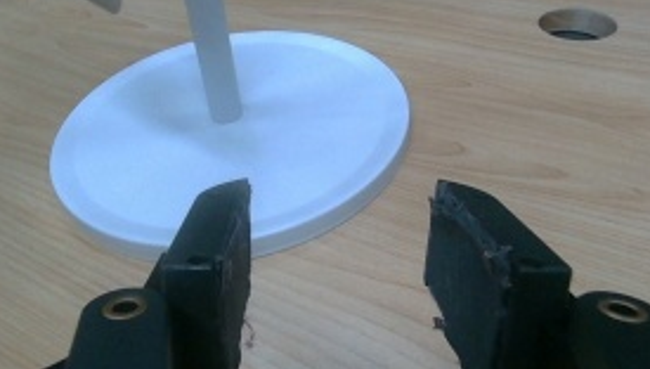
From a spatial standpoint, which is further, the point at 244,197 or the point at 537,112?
the point at 537,112

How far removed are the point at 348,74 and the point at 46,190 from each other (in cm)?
19.3

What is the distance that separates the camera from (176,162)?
27.6cm

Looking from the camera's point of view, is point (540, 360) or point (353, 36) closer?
point (540, 360)

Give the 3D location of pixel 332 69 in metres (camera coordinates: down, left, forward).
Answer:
(-0.074, -0.004, 0.335)

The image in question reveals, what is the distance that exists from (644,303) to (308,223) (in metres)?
0.171

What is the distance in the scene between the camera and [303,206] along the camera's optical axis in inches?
9.52

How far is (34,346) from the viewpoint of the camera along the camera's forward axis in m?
0.205

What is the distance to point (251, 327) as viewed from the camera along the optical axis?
0.680 feet

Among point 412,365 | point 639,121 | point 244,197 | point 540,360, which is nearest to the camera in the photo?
point 540,360

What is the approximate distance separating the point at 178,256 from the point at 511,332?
0.050 meters

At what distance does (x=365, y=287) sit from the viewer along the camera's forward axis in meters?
0.219

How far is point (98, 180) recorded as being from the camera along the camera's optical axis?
267 mm

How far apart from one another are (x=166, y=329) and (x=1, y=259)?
0.752 ft

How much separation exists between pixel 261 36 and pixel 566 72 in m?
0.206

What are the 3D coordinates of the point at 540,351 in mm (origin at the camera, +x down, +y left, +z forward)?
(25, -32, 77)

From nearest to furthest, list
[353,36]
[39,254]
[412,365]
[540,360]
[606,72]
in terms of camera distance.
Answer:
[540,360]
[412,365]
[39,254]
[606,72]
[353,36]

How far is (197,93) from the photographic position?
32.6cm

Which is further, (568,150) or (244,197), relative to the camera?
(568,150)

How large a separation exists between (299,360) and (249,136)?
0.137 meters

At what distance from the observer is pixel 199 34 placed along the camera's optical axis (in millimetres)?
264

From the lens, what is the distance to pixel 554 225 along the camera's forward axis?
23.8 cm

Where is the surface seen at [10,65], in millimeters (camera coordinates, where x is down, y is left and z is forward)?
(-97, 256, 403)
